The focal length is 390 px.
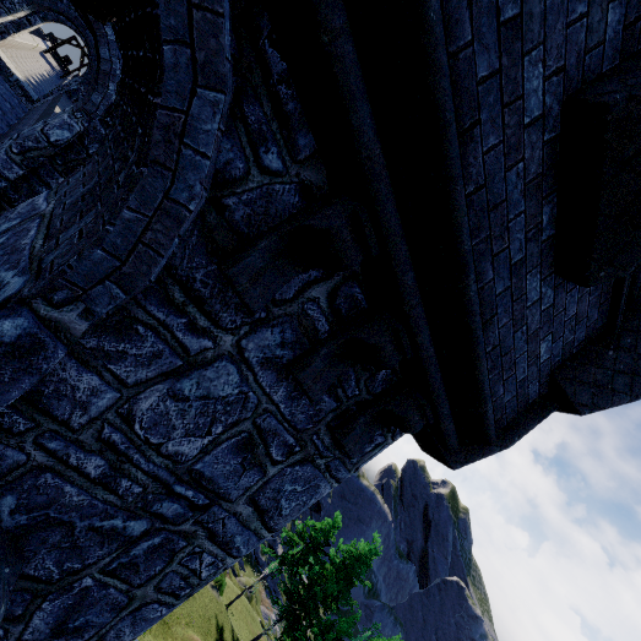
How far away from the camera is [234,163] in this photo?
2028mm

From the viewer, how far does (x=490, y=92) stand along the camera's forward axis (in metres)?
1.95

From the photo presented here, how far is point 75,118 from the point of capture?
7.72 m

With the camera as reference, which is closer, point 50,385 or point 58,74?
point 50,385

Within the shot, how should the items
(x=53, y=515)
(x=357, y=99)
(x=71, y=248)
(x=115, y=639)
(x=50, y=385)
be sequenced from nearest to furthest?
(x=357, y=99)
(x=71, y=248)
(x=50, y=385)
(x=53, y=515)
(x=115, y=639)

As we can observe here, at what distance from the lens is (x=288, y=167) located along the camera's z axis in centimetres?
217

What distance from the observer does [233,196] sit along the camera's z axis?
83.2 inches

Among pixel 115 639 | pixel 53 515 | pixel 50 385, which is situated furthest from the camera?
pixel 115 639

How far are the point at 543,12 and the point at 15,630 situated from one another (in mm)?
5244

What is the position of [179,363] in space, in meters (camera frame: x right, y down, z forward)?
(-0.89, 0.27, 2.50)

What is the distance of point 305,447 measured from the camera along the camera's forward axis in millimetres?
3567

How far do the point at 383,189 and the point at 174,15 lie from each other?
1170 millimetres

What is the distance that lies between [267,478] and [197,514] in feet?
2.06

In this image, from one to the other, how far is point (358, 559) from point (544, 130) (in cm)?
3838

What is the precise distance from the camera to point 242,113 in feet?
6.30

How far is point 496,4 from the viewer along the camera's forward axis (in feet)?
5.64

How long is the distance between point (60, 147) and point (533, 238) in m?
9.02

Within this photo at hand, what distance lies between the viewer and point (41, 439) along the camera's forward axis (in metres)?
2.33

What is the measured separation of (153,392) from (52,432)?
584 mm

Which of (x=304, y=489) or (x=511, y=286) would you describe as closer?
(x=511, y=286)

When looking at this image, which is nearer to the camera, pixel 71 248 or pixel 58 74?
pixel 71 248

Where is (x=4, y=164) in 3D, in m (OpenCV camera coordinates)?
(-6.15, -3.04, 7.53)

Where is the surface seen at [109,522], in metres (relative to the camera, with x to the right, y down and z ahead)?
(-1.54, 1.47, 2.93)
